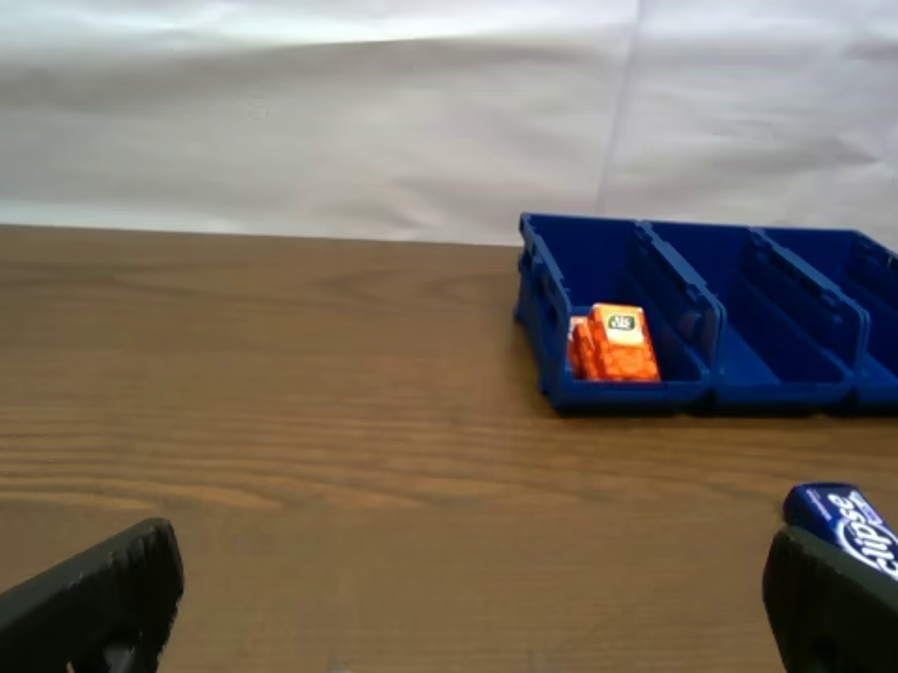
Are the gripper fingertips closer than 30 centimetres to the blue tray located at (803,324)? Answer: no
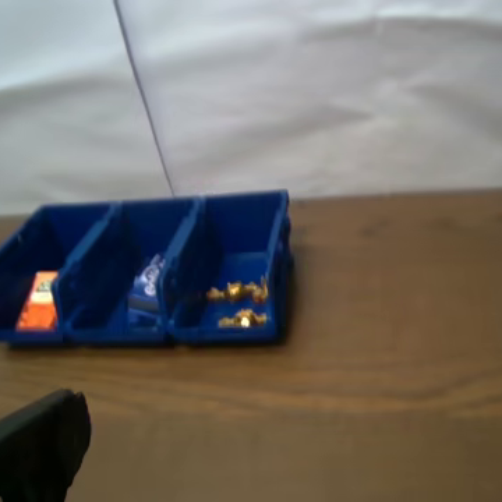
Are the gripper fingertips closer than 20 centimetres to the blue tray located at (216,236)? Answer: no
